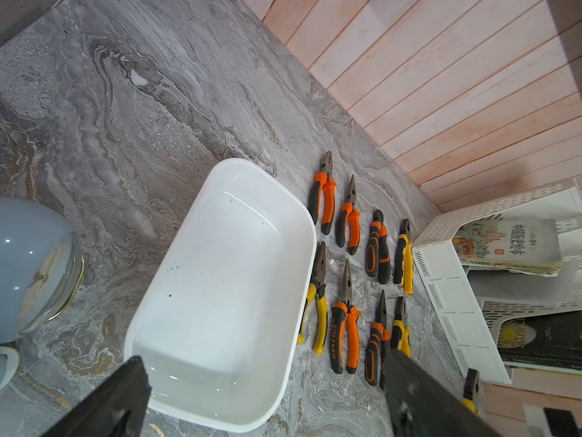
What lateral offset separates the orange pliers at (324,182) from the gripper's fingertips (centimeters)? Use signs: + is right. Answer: 10.5
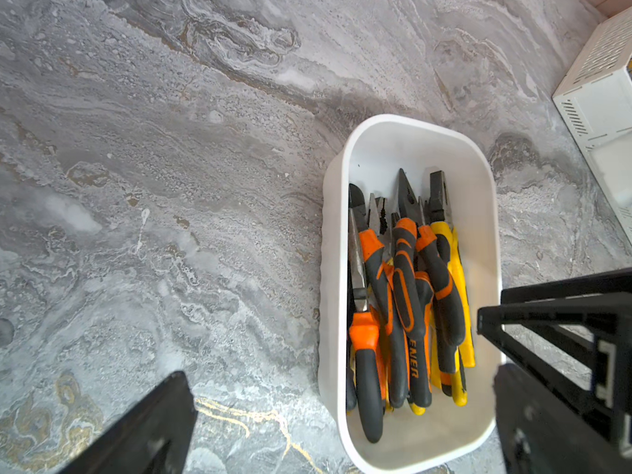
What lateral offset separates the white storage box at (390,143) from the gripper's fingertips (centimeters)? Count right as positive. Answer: 4.1
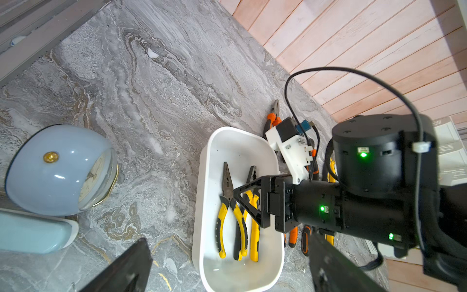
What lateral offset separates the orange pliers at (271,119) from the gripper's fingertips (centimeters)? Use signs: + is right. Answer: 11.2
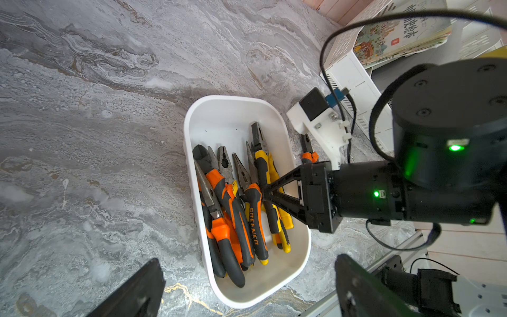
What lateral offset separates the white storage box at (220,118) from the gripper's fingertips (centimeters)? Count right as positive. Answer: -4.3
